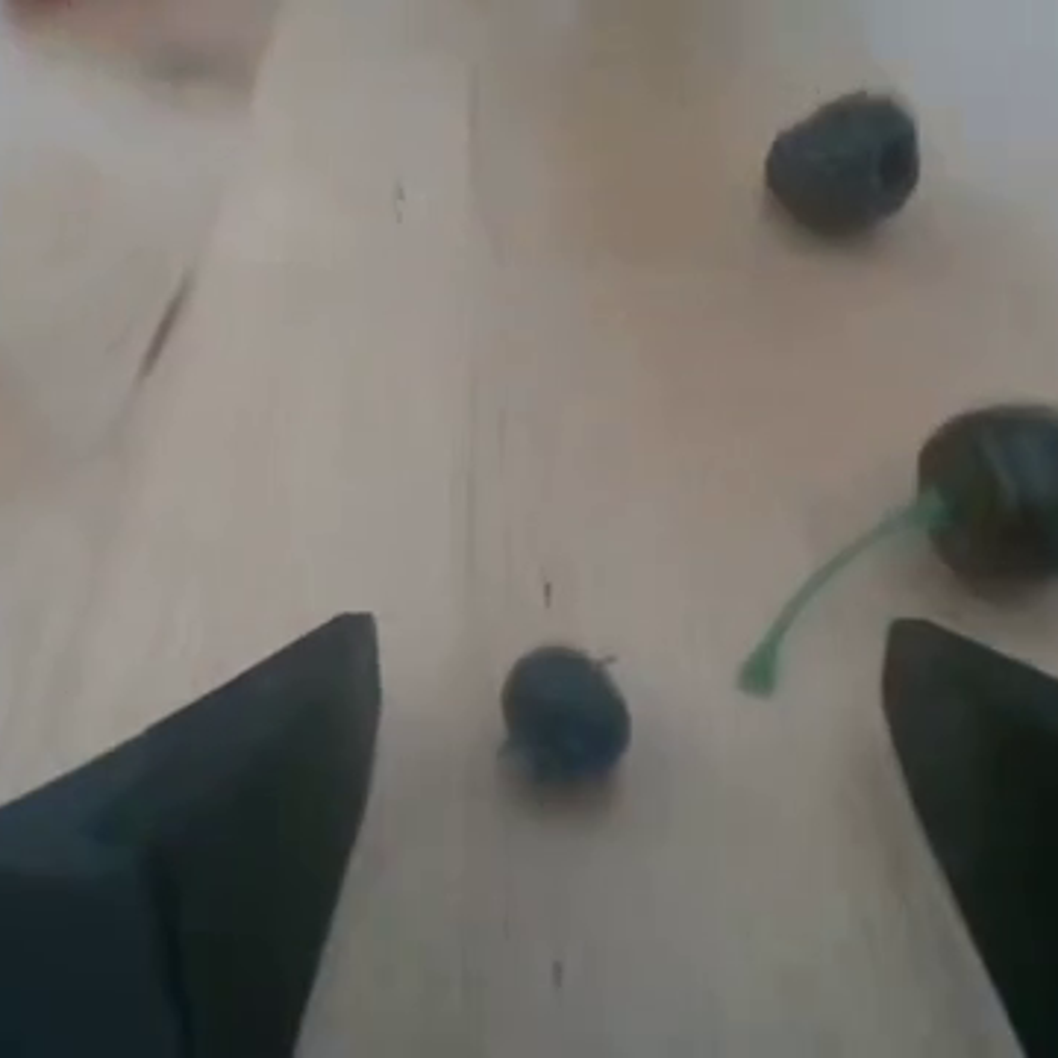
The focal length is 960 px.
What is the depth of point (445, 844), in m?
0.10
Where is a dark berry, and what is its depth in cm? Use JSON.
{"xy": [841, 160], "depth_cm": 16.7}
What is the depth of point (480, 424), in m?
0.14
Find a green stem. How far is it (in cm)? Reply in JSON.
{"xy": [921, 515], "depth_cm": 12.8}
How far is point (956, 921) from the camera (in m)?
0.10
